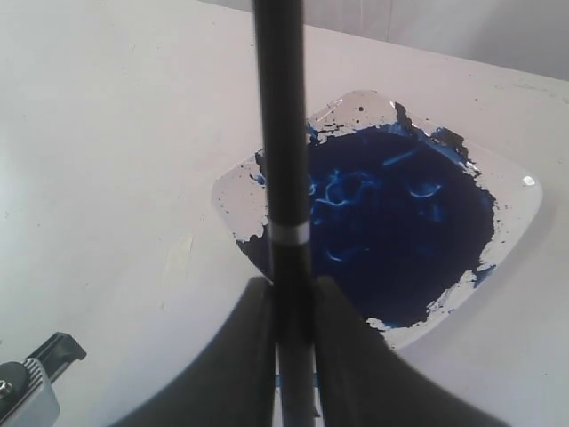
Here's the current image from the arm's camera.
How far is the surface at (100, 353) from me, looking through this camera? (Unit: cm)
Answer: Its depth is about 36 cm.
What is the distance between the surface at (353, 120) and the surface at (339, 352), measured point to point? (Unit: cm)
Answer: Roughly 45 cm in a straight line.
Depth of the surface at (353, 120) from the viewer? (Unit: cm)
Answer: Estimated at 51 cm.
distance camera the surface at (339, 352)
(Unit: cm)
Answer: Somewhere near 8 cm.
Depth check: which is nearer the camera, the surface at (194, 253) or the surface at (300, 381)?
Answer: The surface at (300, 381) is closer to the camera.
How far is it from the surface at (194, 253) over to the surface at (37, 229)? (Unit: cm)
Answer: approx 17 cm
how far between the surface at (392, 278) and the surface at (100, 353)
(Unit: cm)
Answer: Somewhere around 25 cm.
